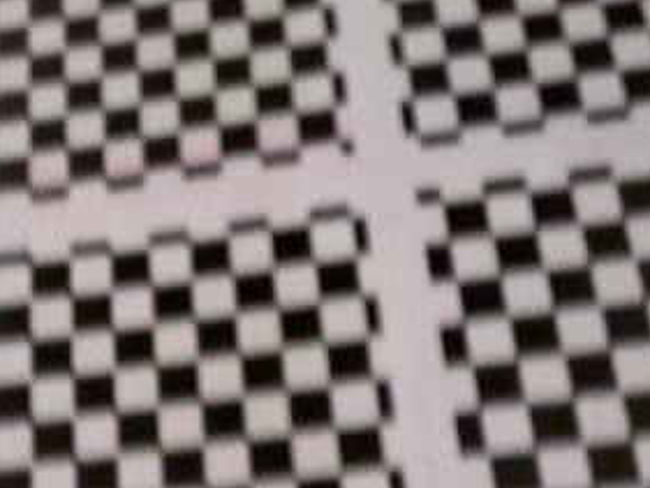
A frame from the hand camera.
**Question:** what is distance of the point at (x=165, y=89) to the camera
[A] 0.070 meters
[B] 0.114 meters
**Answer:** [B]

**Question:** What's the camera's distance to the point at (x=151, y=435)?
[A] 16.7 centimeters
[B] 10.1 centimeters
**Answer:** [B]

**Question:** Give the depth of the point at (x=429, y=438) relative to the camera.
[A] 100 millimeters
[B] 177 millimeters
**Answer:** [A]

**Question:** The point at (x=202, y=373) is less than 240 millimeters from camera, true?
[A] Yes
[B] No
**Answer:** [A]

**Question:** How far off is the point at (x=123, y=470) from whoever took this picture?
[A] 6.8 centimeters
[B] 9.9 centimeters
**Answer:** [B]

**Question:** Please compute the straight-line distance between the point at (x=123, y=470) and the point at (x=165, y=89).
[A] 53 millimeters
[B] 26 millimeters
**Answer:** [A]

